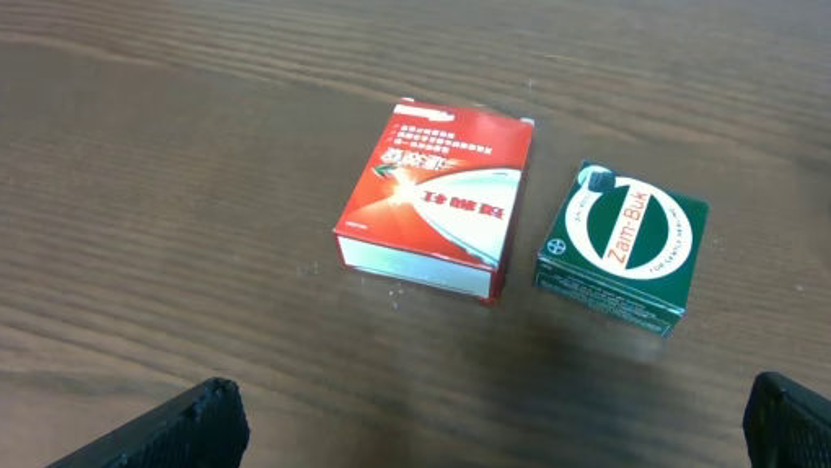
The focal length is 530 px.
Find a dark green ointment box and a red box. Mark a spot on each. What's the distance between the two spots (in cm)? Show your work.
Dark green ointment box: pixel (621, 242), depth ≈ 22.7 cm
Red box: pixel (426, 216), depth ≈ 22.7 cm
Offset across the image ≈ 8.4 cm
Depth offset = 22.7 − 22.7 = 0.0 cm
Straight-line distance = √(offset across the image² + depth offset²) = √(8.4² + 0.0²) = 8.4 cm
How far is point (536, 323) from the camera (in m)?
0.231
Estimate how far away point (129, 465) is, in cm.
6.6
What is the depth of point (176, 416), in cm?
7.6
